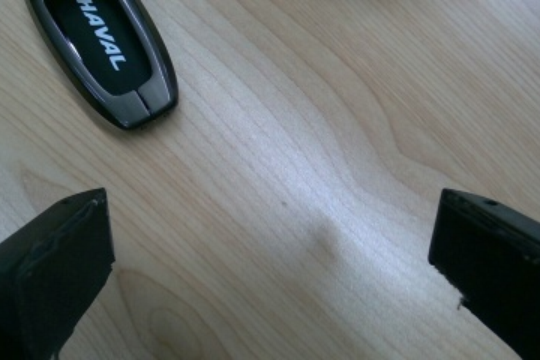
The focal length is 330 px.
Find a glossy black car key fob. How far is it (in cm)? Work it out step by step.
Location: (101, 35)
Opposite edges: (68, 72), (152, 24)
Size in pixels = √((152 - 68)² + (72 - 24)²) = 97 px
Real size ≈ 3.9 cm
Distance from the camera = focal length × real size / size in pixels = 330 × 3.9 / 97 = 13.3 cm
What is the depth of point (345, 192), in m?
0.139
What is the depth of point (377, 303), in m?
0.132
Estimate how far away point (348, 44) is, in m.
0.151
